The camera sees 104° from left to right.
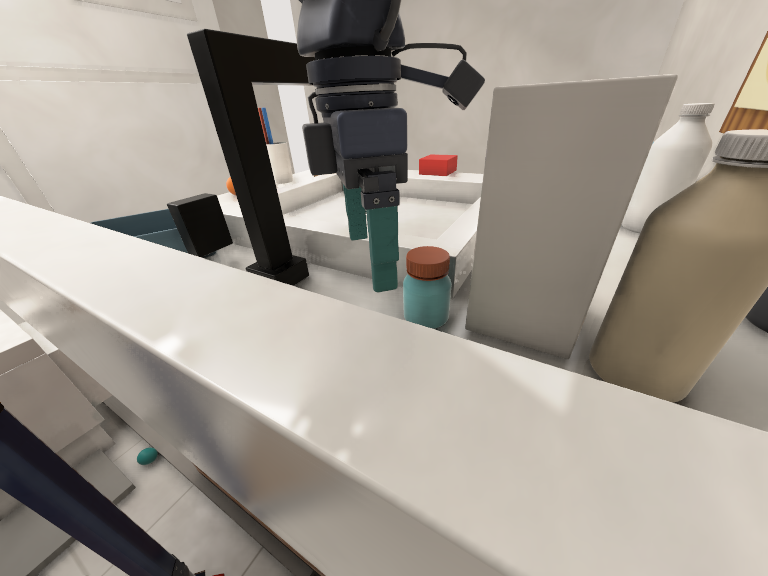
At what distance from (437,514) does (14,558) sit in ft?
4.830

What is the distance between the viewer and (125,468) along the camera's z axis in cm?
105.7

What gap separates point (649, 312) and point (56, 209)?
258.2 cm

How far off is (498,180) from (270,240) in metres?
0.283

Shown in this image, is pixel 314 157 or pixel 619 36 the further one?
pixel 619 36

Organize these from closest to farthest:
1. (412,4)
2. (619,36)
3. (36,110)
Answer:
(36,110), (619,36), (412,4)

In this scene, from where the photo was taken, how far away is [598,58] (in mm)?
2100

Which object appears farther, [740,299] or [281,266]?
[281,266]

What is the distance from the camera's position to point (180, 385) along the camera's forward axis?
0.377 ft

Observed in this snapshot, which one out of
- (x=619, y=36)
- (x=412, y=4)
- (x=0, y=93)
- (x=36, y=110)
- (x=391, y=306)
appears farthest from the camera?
(x=412, y=4)

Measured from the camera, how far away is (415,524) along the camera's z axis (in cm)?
6.5

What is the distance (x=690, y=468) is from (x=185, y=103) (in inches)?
113.51

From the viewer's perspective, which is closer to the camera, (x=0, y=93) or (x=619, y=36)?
(x=0, y=93)

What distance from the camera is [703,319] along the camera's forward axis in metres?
0.192

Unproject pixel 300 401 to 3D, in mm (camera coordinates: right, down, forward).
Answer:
(-25, 34, 89)

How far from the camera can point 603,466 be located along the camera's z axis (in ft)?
0.228

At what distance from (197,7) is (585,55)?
2.748 meters

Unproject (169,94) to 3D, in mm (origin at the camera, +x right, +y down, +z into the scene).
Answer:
(-1466, -1322, 2036)

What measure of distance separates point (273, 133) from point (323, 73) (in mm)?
3354

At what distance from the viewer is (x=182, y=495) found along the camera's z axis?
97.3 cm

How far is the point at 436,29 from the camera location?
2.486m

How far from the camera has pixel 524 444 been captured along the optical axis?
0.246 feet

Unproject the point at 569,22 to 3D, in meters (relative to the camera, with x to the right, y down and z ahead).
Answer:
(1.299, -1.859, 2.087)
